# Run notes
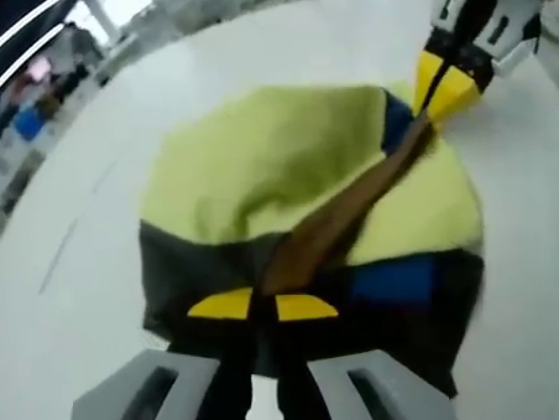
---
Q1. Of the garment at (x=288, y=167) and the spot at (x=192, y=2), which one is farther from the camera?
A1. the spot at (x=192, y=2)

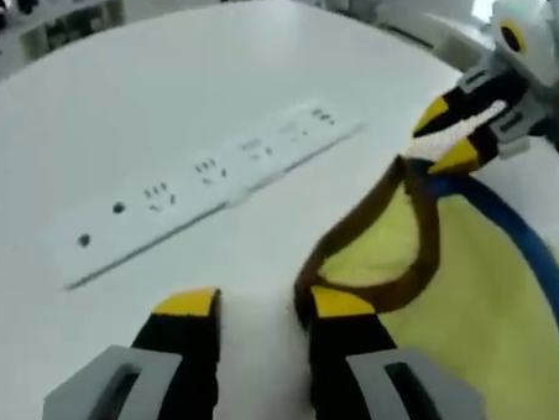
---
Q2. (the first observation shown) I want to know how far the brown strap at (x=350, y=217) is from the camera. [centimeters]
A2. about 13.1 centimeters

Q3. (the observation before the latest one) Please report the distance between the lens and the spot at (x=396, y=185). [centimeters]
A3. about 13.3 centimeters

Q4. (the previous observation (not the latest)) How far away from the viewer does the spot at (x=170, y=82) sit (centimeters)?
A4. about 43.5 centimeters

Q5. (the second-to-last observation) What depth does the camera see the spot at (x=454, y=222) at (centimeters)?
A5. about 11.2 centimeters

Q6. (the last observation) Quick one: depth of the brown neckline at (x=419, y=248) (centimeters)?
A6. about 16.4 centimeters

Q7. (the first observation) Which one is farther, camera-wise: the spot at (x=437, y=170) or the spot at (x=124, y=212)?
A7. the spot at (x=124, y=212)

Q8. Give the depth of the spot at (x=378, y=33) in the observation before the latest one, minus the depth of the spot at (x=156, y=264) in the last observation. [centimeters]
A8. 12.7 centimeters

